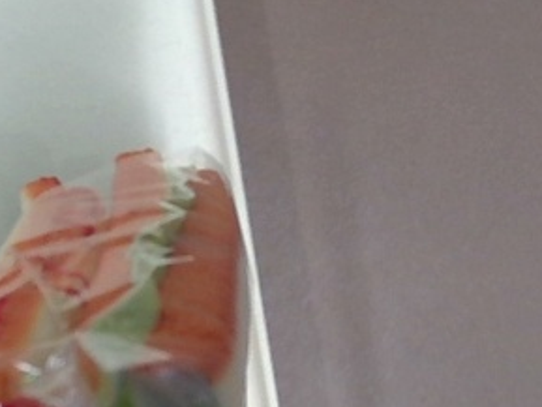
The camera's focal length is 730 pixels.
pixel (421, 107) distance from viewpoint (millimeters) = 273
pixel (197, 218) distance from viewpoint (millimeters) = 151
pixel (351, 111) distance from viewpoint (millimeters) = 269
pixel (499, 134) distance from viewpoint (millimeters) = 276
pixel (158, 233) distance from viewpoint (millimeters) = 143
